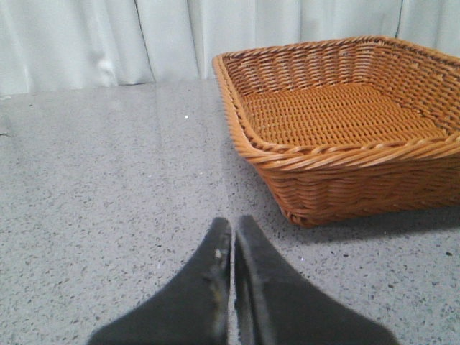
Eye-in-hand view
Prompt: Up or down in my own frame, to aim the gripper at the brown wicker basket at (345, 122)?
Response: down

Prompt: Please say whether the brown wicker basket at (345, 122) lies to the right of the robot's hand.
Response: Yes.

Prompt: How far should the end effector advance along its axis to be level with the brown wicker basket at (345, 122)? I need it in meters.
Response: 0.264

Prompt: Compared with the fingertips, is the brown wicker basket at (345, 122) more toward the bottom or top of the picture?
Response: Top.

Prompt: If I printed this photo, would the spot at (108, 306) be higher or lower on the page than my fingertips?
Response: Lower.

